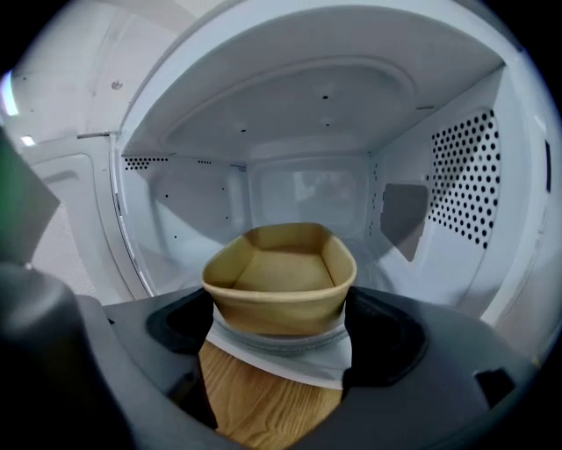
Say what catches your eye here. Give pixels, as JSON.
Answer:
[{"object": "container", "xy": [279, 268]}]

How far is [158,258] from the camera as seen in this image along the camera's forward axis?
142mm

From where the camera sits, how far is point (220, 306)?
3.35 inches

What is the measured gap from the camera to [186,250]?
0.628 feet

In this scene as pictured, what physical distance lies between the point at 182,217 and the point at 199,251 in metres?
0.07

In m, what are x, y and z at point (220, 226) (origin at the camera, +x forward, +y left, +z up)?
(0.282, 0.130, -0.007)

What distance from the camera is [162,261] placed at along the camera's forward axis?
0.481 ft

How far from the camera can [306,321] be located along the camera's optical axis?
0.08 meters

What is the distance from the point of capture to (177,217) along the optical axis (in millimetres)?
179

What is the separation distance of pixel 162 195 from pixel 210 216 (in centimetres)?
11.0

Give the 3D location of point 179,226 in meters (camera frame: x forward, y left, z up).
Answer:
(0.182, 0.157, -0.005)

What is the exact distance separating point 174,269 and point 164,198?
0.10 meters

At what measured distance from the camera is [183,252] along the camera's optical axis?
0.19 m

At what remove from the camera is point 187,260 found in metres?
0.19
